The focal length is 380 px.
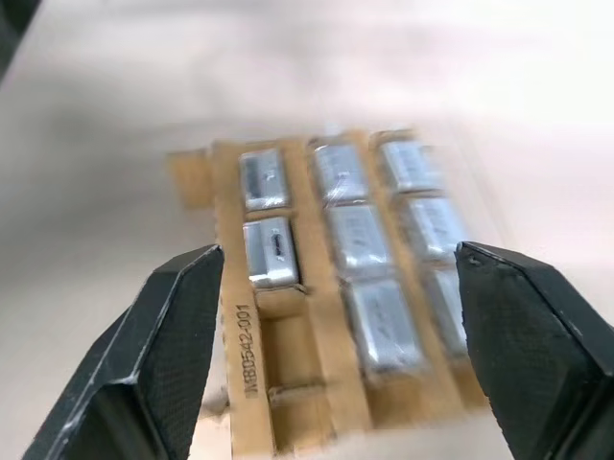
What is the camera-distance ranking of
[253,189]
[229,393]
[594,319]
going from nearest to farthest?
[594,319] < [229,393] < [253,189]

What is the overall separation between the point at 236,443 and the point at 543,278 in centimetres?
13.5

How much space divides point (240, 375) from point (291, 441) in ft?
0.115

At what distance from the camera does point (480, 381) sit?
0.086 meters

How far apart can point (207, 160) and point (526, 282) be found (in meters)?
0.196

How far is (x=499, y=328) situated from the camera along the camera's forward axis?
0.256 feet

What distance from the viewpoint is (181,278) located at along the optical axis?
0.073 metres

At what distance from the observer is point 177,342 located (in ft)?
0.225

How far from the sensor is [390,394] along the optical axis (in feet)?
0.540

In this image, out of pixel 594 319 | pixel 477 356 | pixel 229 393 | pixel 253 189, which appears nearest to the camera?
pixel 594 319

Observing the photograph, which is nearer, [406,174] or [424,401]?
[424,401]

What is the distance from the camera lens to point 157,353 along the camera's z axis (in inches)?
2.42

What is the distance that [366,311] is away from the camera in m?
0.176

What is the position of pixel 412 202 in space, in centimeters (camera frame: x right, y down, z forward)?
(6.2, -1.4, 21.2)

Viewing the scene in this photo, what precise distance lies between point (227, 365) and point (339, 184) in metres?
0.112

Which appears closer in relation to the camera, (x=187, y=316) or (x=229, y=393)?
(x=187, y=316)

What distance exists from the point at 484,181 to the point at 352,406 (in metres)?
0.201

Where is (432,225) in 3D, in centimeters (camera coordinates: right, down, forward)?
(6.9, -0.1, 20.1)

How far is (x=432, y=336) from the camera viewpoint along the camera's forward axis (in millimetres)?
178

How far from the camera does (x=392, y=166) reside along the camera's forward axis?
230mm

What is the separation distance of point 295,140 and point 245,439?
6.73 inches

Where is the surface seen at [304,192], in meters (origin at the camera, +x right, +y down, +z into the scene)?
(0.002, -0.021, 0.221)

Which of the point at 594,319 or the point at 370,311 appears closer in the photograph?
the point at 594,319
